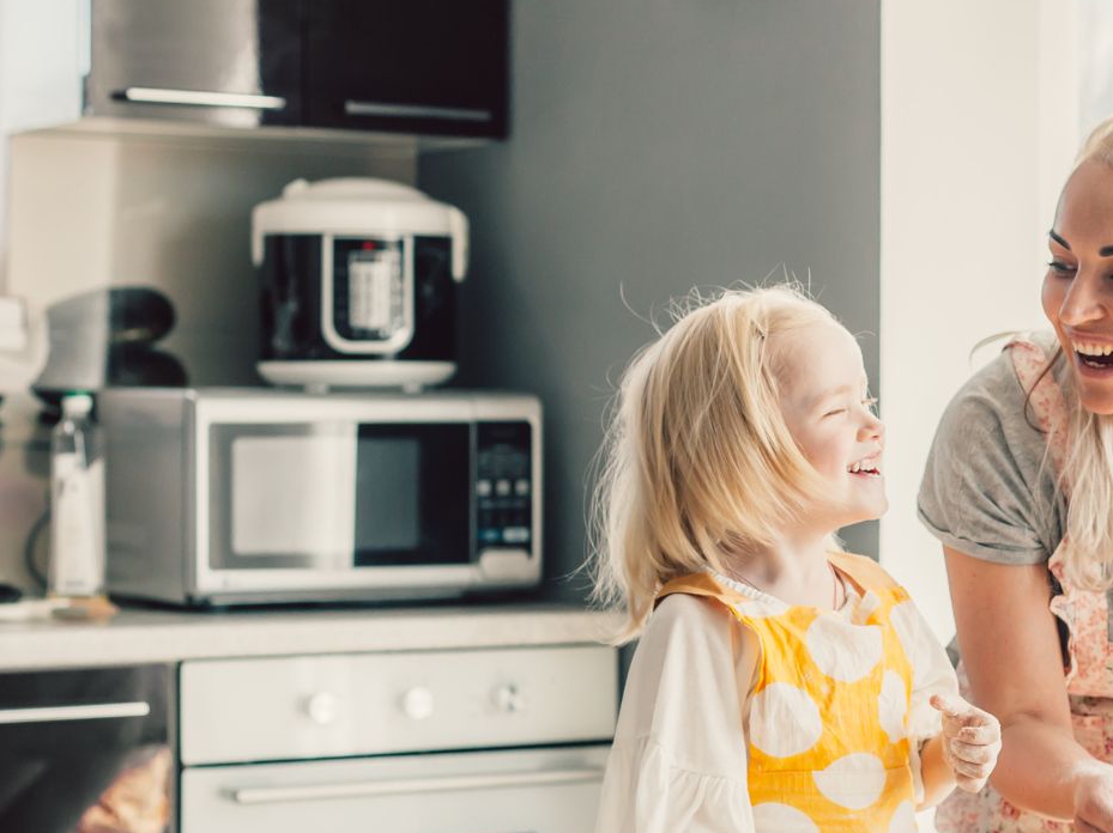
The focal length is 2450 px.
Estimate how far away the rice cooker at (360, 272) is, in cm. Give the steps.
Edge pixels: (252, 255), (468, 255)
Actual size: about 30.1 cm
Apparent size = 468 - 252 = 216 px
Distance from the camera = focal length * actual size / apparent size = 2450 * 30.1 / 216 = 341.4 cm
